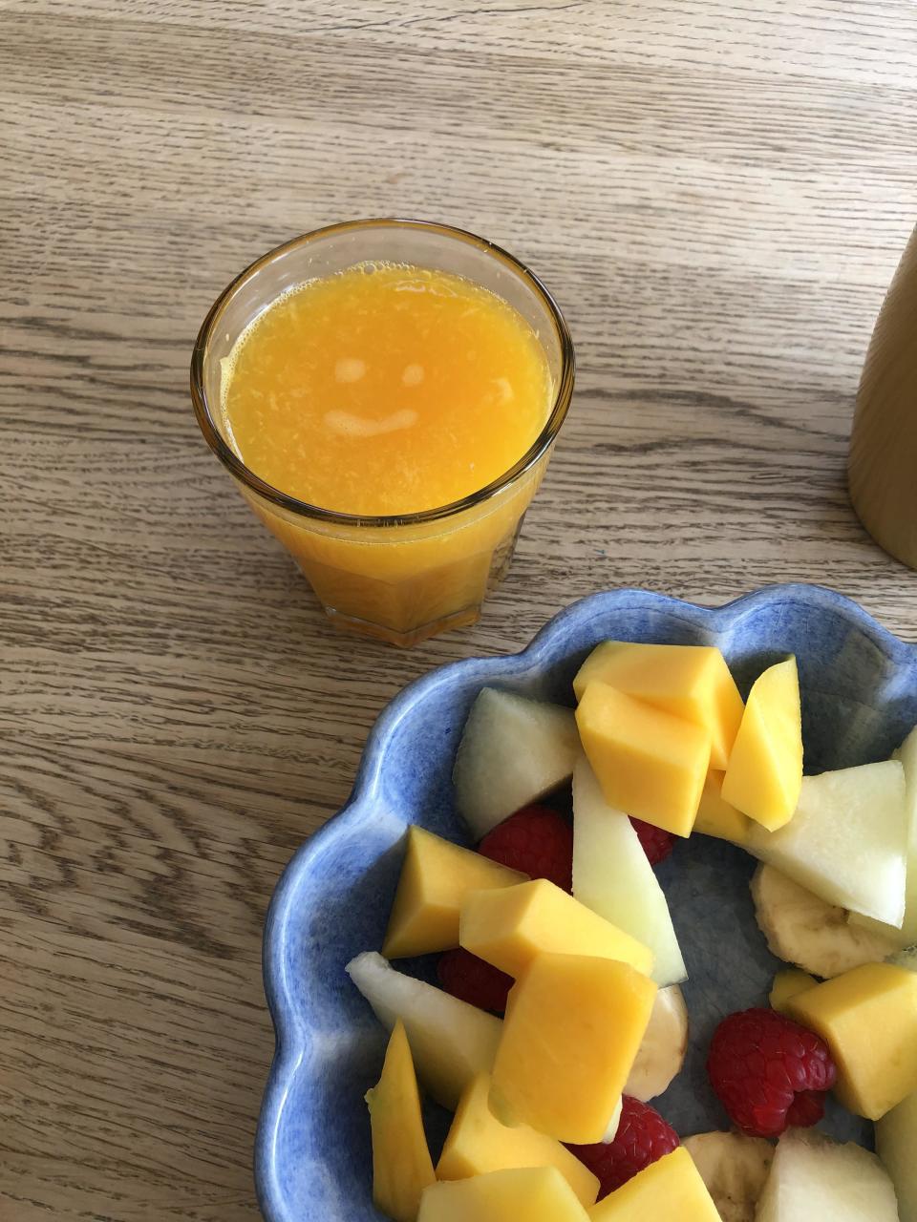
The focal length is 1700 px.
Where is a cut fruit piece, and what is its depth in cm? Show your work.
Location: (620, 876)
Opposite edges: (576, 767), (671, 984)
Size in pixels = sqrt((671 - 576)^2 + (984 - 767)^2) = 237 px
Physical size ≈ 4.7 cm
Distance = focal length * physical size / size in pixels = 1700 * 4.7 / 237 = 33.7 cm
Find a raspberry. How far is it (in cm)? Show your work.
Location: (769, 1072)
Opposite edges: (721, 1021), (816, 1121)
Size in pixels = sqrt((816 - 721)^2 + (1121 - 1021)^2) = 138 px
Physical size ≈ 2.7 cm
Distance = focal length * physical size / size in pixels = 1700 * 2.7 / 138 = 33.3 cm
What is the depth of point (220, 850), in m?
0.380
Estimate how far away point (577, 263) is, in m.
0.444
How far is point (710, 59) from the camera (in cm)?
47.6
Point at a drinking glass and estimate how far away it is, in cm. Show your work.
Location: (404, 546)
Opposite edges: (356, 223), (418, 638)
Size in pixels = sqrt((418 - 356)^2 + (638 - 223)^2) = 420 px
Physical size ≈ 9.4 cm
Distance = focal length * physical size / size in pixels = 1700 * 9.4 / 420 = 38.0 cm
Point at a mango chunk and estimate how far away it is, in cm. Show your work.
Location: (542, 928)
Opposite edges: (461, 916), (651, 952)
Size in pixels = sqrt((651 - 461)^2 + (952 - 916)^2) = 193 px
Physical size ≈ 3.6 cm
Distance = focal length * physical size / size in pixels = 1700 * 3.6 / 193 = 31.7 cm
